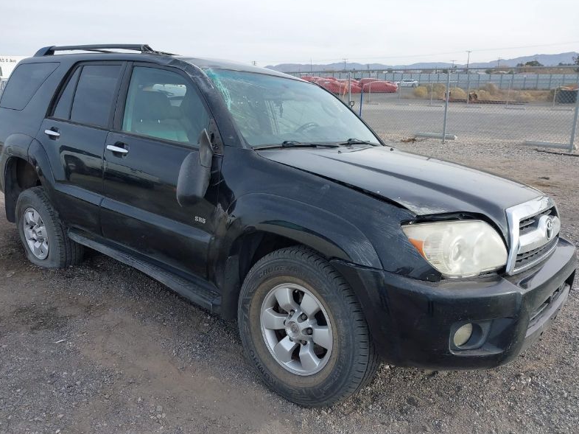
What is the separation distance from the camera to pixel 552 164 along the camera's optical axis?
956 cm

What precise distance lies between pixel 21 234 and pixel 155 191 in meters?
2.19

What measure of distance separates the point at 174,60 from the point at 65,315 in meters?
2.02

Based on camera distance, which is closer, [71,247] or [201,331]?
[201,331]

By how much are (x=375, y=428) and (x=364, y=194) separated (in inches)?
47.3

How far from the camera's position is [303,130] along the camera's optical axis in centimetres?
338

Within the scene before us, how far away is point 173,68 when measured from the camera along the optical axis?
3.23 metres

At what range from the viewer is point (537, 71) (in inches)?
475

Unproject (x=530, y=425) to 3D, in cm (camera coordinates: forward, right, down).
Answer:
(249, 125, 108)

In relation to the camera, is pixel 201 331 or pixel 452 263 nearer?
pixel 452 263

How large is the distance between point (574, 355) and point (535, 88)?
37948 mm

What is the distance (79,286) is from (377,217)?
289cm

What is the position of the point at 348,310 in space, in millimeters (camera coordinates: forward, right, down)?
(2290, 281, 449)

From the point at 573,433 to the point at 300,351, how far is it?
56.6 inches

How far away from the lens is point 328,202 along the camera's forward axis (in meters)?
2.37

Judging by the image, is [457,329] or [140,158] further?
[140,158]

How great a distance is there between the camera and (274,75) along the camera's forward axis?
3.84 meters

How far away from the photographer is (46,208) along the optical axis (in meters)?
4.09

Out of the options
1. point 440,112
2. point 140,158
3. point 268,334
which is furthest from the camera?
point 440,112

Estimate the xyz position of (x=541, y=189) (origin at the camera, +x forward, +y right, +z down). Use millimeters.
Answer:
(7377, 3866, -428)

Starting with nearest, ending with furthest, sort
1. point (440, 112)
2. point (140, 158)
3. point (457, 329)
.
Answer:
point (457, 329) → point (140, 158) → point (440, 112)

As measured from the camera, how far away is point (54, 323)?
11.2 ft

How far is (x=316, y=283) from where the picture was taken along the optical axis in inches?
93.0
